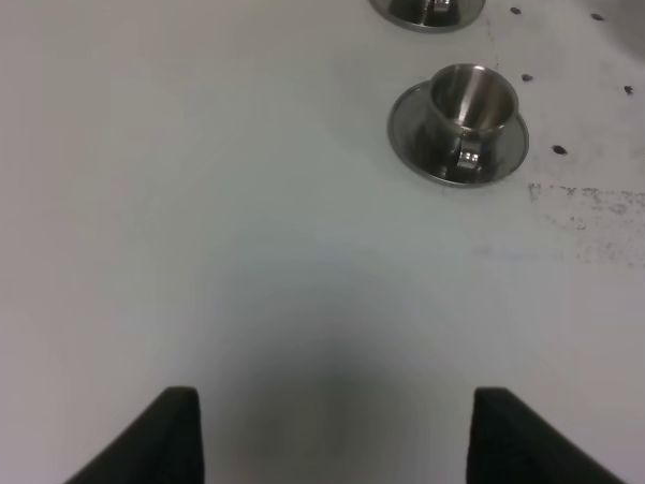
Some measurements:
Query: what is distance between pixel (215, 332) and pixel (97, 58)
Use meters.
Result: 0.260 meters
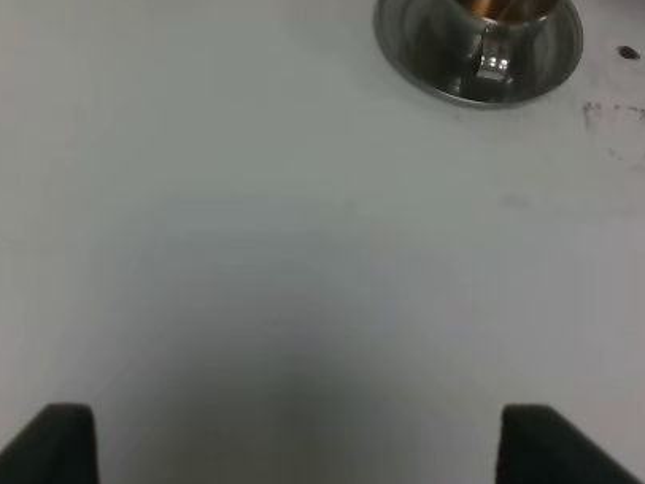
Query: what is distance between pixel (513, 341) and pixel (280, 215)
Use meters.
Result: 0.111 meters
